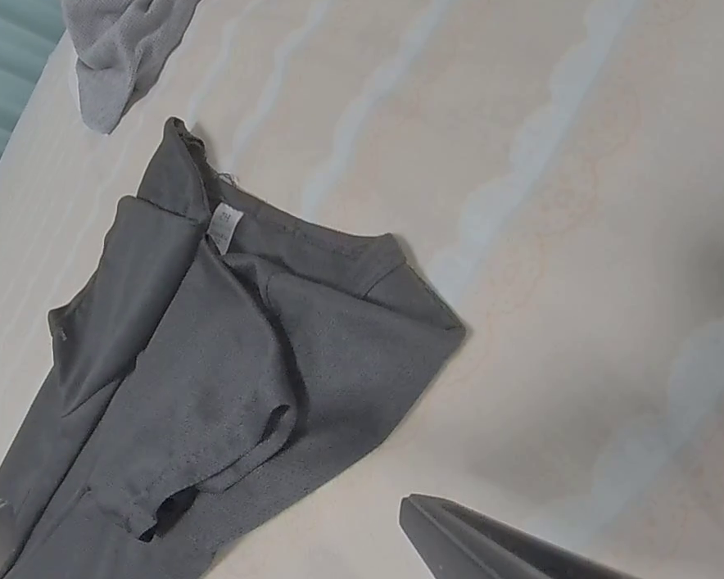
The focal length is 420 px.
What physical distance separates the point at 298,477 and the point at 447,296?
0.082 meters

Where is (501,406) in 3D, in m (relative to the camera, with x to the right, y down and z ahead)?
(0.042, 0.033, 0.126)

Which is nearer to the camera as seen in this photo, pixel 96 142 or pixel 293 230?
pixel 293 230

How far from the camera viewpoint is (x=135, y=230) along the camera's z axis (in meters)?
0.244

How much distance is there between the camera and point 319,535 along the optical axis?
13.9 centimetres

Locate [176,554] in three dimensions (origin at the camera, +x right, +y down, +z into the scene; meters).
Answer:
(-0.075, 0.122, 0.160)

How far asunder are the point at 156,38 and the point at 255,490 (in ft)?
1.173

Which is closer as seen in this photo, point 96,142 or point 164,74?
point 164,74

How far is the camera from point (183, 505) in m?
0.166

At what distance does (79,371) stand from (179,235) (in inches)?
5.44

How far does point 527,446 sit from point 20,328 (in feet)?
1.597

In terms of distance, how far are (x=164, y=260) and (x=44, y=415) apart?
193 millimetres

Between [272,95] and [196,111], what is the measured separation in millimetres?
80

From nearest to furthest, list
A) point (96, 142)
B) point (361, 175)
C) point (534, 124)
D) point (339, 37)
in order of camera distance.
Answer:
1. point (534, 124)
2. point (361, 175)
3. point (339, 37)
4. point (96, 142)

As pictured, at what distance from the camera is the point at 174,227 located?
0.218 metres

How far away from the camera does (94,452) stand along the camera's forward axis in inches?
8.44

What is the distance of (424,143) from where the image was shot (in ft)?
0.542

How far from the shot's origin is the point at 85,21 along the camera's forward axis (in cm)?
29.6

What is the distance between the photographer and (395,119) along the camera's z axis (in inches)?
6.89

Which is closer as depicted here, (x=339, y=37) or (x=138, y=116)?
(x=339, y=37)

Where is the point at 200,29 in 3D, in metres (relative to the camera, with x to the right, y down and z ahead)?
(-0.120, -0.223, 0.307)

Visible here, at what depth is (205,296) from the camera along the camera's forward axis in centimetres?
19.9

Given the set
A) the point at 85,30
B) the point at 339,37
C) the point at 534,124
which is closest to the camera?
the point at 534,124
